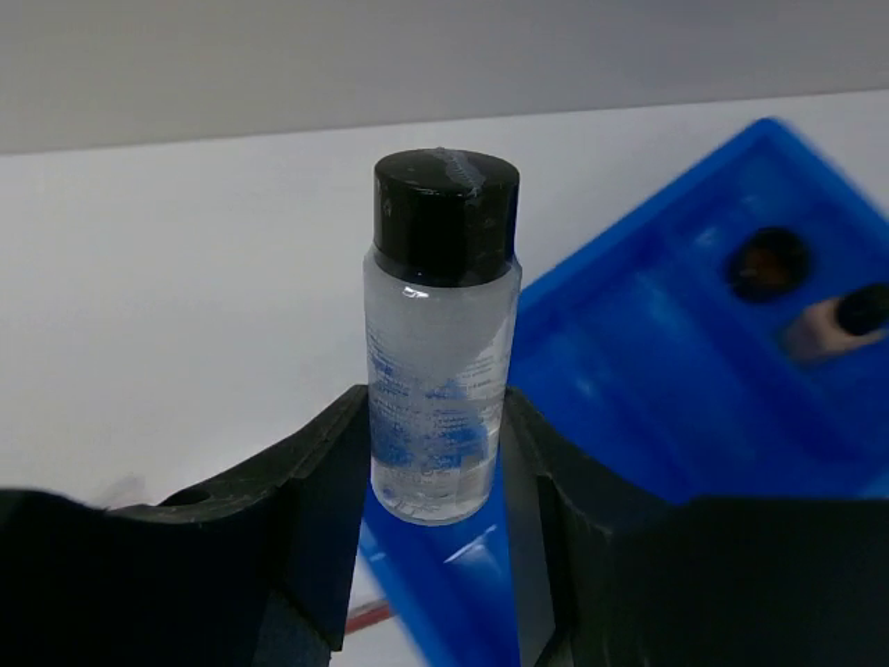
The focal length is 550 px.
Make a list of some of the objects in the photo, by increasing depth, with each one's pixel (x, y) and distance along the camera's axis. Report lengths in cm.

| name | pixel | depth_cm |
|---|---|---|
| round black object | [445, 218] | 9.7 |
| round black object | [774, 261] | 35.1 |
| blue plastic tray | [635, 348] | 38.0 |

